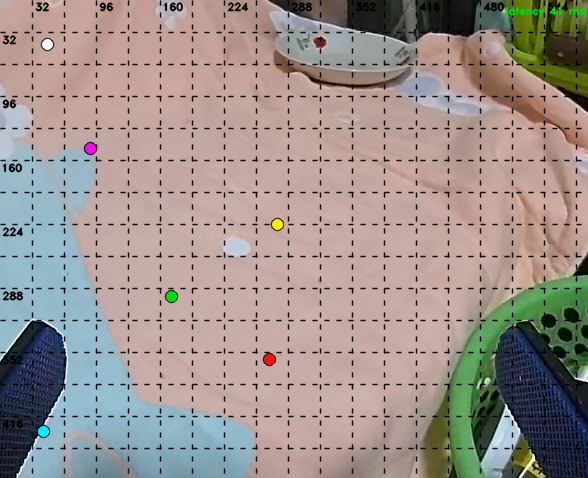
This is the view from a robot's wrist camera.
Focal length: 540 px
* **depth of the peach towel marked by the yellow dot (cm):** 39.6
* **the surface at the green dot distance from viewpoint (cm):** 33.6
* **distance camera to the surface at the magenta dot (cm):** 49.8
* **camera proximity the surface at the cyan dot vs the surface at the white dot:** surface at the cyan dot
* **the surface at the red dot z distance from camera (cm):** 29.6
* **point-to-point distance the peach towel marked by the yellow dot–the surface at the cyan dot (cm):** 22.1
